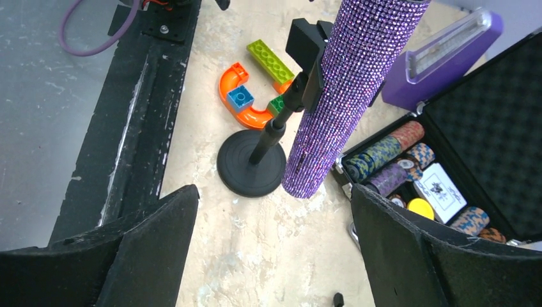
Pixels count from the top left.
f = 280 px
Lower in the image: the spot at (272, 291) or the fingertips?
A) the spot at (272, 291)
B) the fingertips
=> A)
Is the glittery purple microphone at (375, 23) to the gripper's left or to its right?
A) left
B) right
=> B)
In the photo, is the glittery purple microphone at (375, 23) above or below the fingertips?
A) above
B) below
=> A)
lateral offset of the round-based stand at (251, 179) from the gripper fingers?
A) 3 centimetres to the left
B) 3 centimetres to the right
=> A)
